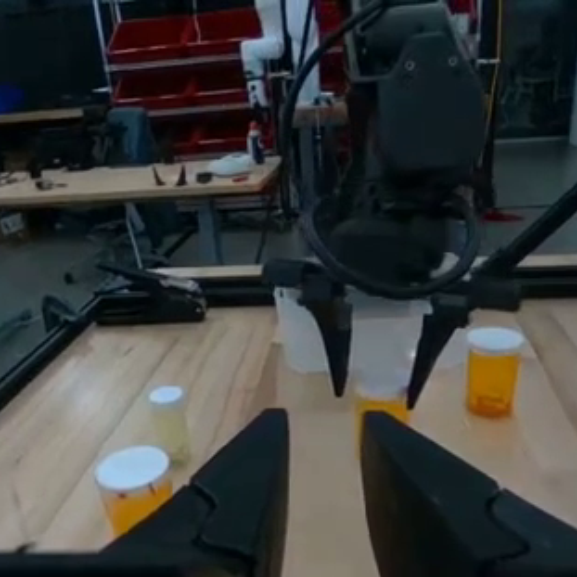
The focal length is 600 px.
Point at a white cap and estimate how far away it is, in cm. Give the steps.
Pixel: (134, 466)
Edges: (96, 480), (168, 456)
Size in pixels = sqrt((168 - 96)**2 + (480 - 456)**2) = 76 px
Actual size ~ 4.4 cm
Depth = focal length * actual size / size in pixels = 600 * 4.4 / 76 = 34.7 cm
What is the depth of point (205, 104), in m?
3.510
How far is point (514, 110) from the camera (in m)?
5.068
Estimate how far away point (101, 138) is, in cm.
308.4
